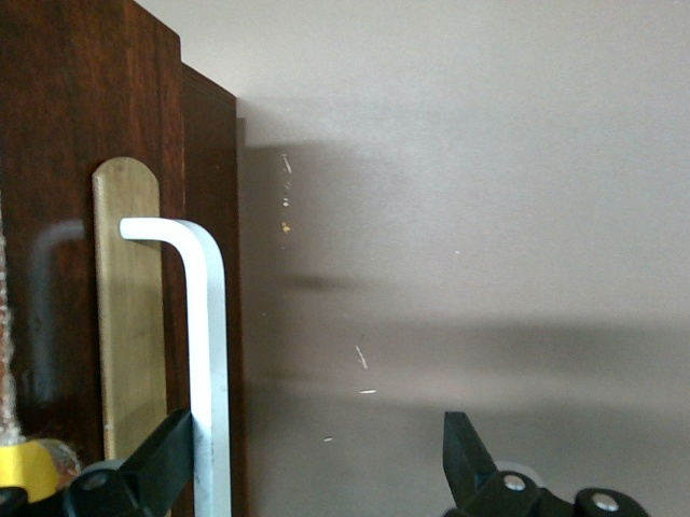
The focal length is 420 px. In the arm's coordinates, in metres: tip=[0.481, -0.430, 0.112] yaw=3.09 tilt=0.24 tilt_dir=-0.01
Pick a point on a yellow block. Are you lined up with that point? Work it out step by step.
Yellow block: at (27, 467)
Going straight down, the gripper lands at: (376, 337)
Error right in the picture ≈ -0.071 m
Error up in the picture ≈ 0.008 m (measured in the arm's xy plane; from this camera angle, the point appears below the landing spot)
Picture right, in the arm's axes = (cos(yaw), sin(yaw)) = (cos(3.09), sin(3.09)) = (-0.999, 0.052)
Picture up, in the arm's axes = (-sin(yaw), cos(yaw)) = (-0.052, -0.999)
Move = error right × picture right + error up × picture up = -0.071 × (-0.999, 0.052) + 0.008 × (-0.052, -0.999) = (0.071, -0.012) m
Goal = tip + move = (0.481, -0.430) + (0.071, -0.012) = (0.552, -0.442) m
Distance to move = √(0.071² + (-0.012)²) = 0.072 m
Lined up (within 0.02 m)? 0.072 ≥ 0.02, so no
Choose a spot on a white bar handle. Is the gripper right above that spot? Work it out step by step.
White bar handle: at (205, 274)
Going straight down, the gripper lands at: (376, 337)
Error right in the picture ≈ -0.029 m
Error up in the picture ≈ 0.062 m
Picture right, in the arm's axes = (cos(yaw), sin(yaw)) = (cos(3.09), sin(3.09)) = (-0.999, 0.052)
Picture up, in the arm's axes = (-sin(yaw), cos(yaw)) = (-0.052, -0.999)
Move = error right × picture right + error up × picture up = -0.029 × (-0.999, 0.052) + 0.062 × (-0.052, -0.999) = (0.026, -0.063) m
Goal = tip + move = (0.481, -0.430) + (0.026, -0.063) = (0.507, -0.493) m
Distance to move = √(0.026² + (-0.063)²) = 0.068 m
Lined up (within 0.02 m)? 0.068 ≥ 0.02, so no
